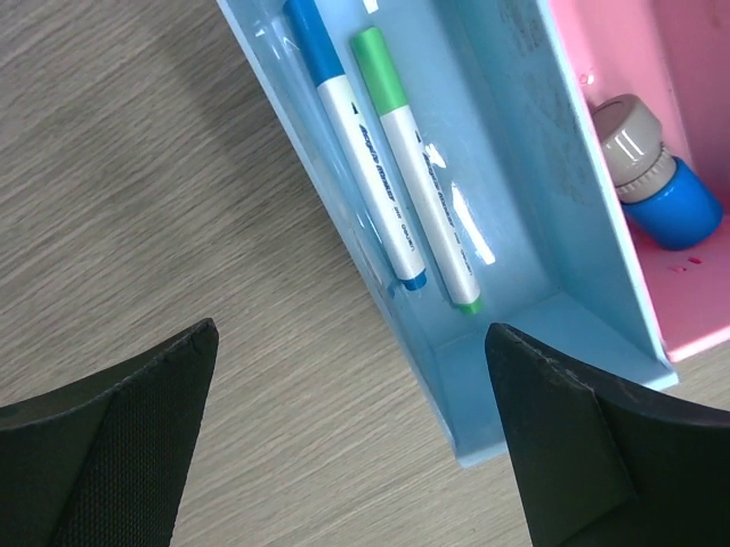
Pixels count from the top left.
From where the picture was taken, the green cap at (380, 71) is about 171 millimeters away.
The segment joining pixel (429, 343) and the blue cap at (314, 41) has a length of 135 millimeters.
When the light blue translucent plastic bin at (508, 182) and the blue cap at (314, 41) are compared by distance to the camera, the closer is the blue cap.
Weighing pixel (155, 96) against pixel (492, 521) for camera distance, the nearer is pixel (155, 96).
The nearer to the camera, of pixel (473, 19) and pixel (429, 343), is pixel (473, 19).
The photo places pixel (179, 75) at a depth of 179 millimeters.
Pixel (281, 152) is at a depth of 190 millimeters.
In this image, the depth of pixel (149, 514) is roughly 100 millimeters.
